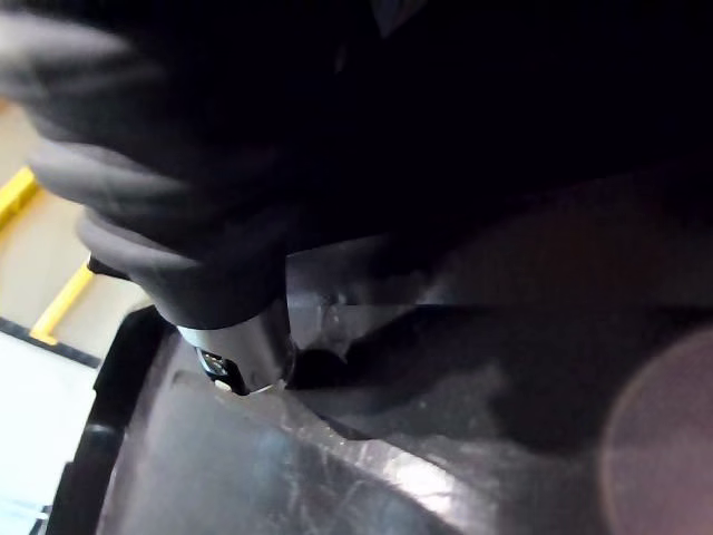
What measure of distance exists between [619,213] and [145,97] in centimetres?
8.3

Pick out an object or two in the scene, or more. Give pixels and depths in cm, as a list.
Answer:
- glossy black shell [222, 467]: 10.3 cm

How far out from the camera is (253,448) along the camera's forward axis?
9.7cm

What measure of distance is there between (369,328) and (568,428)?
0.046 m

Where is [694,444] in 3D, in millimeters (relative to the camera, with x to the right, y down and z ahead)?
(46, 22, 44)

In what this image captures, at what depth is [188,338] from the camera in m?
0.078

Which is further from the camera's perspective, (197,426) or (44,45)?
(197,426)

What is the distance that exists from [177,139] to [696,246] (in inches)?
3.45

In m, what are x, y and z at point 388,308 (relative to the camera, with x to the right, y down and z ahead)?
(0.010, 0.007, 0.086)

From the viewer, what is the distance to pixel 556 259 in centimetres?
6.5

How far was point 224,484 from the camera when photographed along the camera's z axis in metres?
0.103

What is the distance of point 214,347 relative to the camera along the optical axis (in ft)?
0.257

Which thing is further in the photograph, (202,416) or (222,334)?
(202,416)

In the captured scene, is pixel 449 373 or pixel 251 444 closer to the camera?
pixel 449 373

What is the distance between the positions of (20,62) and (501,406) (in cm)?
11.5

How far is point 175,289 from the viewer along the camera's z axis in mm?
64

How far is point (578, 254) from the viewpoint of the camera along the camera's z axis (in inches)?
2.48

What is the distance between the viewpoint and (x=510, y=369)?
0.061 metres
